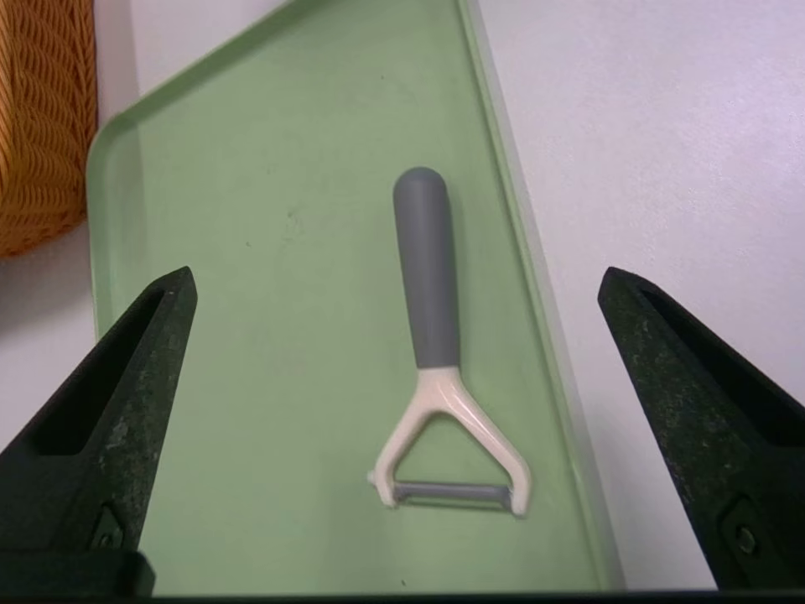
The distance between the lens and the peeler handle is 219 mm.
End to end, the peeler handle spans about 82 mm.
Measured across, the peeler handle comes to 21 mm.
Relative to the camera, the pale green tray sits at a depth of 300 mm.
The distance from the pale green tray at (246, 166) to the peeler handle at (421, 198) is 124 mm.
